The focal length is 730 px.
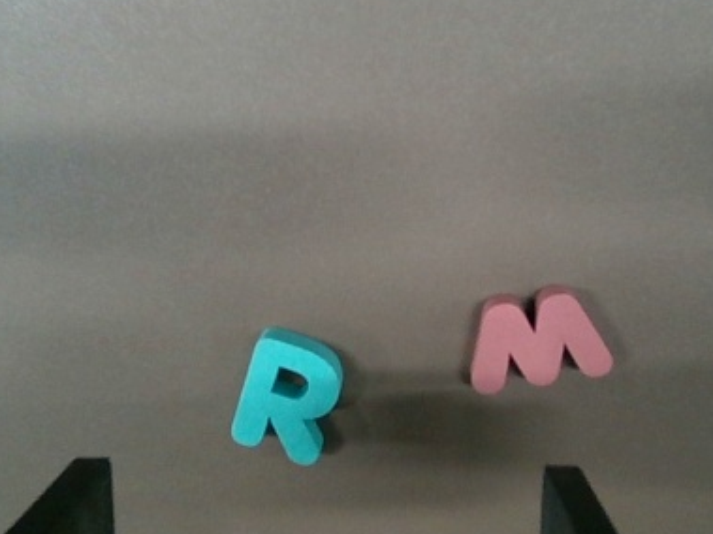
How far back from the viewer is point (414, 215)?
7.36 inches

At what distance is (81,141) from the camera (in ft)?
0.631

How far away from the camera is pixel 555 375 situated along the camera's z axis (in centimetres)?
18.7

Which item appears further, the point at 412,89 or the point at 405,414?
the point at 405,414

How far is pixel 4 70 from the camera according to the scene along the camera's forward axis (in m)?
0.189

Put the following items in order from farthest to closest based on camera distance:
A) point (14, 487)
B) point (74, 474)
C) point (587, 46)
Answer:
point (14, 487) > point (587, 46) > point (74, 474)

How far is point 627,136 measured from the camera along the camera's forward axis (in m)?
0.174

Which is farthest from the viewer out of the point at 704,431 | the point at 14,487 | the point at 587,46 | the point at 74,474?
the point at 14,487

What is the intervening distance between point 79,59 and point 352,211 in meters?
0.080

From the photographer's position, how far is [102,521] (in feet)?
0.491

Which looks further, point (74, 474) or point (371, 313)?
point (371, 313)

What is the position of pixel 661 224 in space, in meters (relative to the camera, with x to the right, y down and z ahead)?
(0.076, -0.011, 0.180)

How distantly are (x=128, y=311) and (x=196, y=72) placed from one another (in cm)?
7.0

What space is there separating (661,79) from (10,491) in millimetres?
221

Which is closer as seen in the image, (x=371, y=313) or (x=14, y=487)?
(x=371, y=313)

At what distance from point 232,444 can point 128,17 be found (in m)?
0.121

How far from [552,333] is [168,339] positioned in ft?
0.343

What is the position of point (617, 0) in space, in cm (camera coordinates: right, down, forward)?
(6.1, -6.2, 16.5)

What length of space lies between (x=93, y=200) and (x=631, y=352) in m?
0.149

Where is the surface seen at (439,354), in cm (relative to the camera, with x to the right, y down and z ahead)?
(2.2, 2.3, 19.8)

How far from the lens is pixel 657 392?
0.194m

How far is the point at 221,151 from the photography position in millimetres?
188

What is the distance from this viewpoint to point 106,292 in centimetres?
20.5
